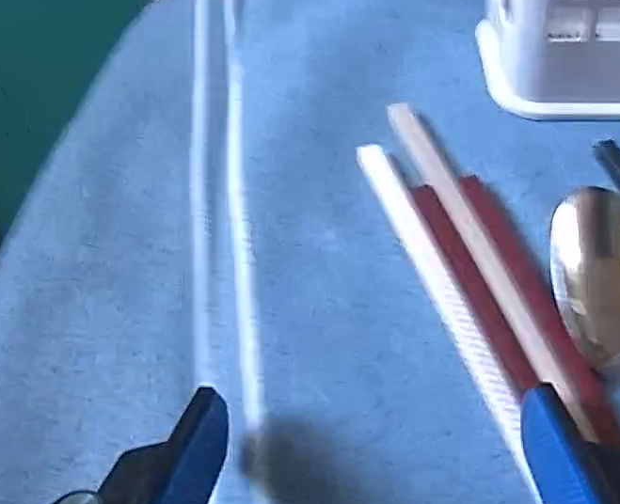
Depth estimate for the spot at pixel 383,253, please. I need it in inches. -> 6.4in
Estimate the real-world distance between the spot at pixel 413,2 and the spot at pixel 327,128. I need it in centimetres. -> 8.8cm
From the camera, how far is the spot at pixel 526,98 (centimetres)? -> 18.9cm
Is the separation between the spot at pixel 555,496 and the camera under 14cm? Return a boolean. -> true
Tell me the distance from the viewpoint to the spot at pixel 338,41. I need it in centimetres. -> 22.6cm
